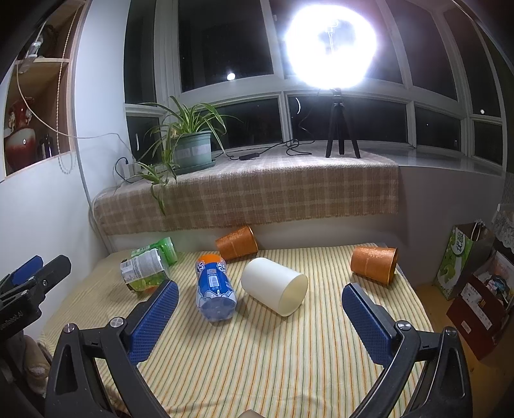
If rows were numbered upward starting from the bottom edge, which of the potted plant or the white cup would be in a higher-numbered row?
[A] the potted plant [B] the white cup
A
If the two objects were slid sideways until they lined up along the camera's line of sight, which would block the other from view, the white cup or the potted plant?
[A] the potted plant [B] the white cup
B
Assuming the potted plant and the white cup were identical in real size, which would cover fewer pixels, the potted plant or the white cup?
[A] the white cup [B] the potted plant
B
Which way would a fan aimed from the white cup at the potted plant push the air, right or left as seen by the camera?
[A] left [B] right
A
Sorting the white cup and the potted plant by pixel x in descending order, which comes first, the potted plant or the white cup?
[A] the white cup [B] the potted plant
A
